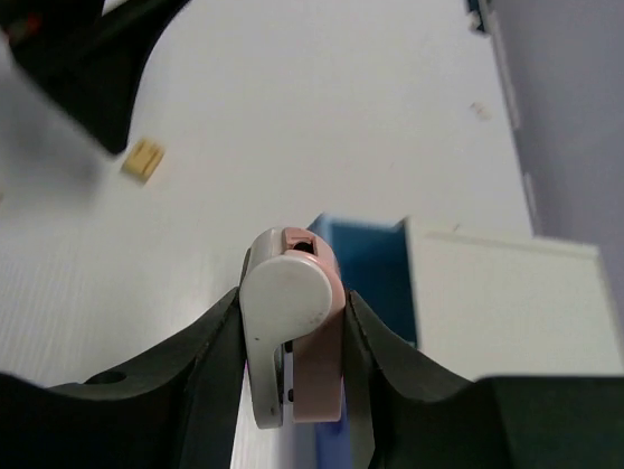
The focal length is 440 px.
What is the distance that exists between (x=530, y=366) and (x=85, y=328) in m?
0.303

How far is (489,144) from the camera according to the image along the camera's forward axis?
22.75 inches

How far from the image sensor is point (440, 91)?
1.900ft

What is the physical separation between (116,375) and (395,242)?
0.215 metres

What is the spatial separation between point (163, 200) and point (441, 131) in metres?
0.351

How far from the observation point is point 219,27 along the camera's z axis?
0.475 meters

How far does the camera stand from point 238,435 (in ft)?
1.070

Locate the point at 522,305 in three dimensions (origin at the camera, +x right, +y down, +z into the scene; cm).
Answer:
(13.4, 4.5, 27.5)

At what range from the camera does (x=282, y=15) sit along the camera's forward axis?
20.39 inches

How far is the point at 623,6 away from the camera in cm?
51.7

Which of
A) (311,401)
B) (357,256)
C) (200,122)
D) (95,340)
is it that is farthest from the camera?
(200,122)

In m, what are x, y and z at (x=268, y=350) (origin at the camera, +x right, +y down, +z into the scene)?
(-0.013, 0.034, 0.127)

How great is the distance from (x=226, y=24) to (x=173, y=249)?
10.50 inches

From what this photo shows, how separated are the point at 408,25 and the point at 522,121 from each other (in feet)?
0.701

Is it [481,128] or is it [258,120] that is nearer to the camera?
[258,120]

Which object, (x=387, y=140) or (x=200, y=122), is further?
(x=387, y=140)

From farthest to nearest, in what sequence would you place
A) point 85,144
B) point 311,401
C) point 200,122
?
point 200,122, point 85,144, point 311,401

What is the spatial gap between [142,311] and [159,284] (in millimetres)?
25

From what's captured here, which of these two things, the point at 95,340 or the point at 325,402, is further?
the point at 95,340

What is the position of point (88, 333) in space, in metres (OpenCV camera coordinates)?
(-0.163, 0.072, 0.316)

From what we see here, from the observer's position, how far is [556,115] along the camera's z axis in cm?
58.3

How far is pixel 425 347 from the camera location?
0.235m

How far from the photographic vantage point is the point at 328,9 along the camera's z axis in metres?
0.553
